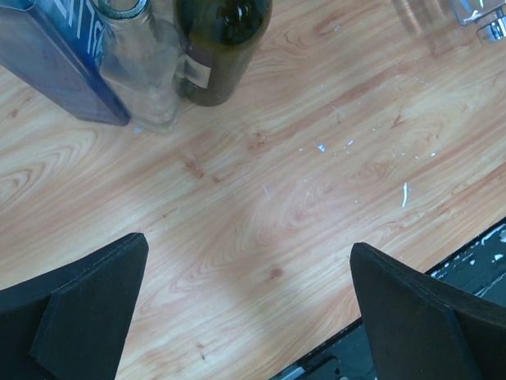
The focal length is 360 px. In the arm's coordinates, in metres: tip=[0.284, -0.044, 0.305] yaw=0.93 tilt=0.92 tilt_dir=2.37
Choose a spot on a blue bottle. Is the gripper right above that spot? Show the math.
Blue bottle: at (38, 34)
Spot straight below the gripper: (211, 222)
Error right in the picture ≈ -0.102 m
Error up in the picture ≈ 0.102 m
Picture right, in the arm's axes = (cos(yaw), sin(yaw)) = (cos(0.93), sin(0.93)) = (0.598, 0.802)
Picture up, in the arm's axes = (-sin(yaw), cos(yaw)) = (-0.802, 0.598)
Move = error right × picture right + error up × picture up = -0.102 × (0.598, 0.802) + 0.102 × (-0.802, 0.598) = (-0.143, -0.021) m
New position = tip + move = (0.284, -0.044) + (-0.143, -0.021) = (0.141, -0.065) m
Distance to move = √((-0.143)² + (-0.021)²) = 0.145 m
Lined up (within 0.02 m)? 0.145 ≥ 0.02, so no
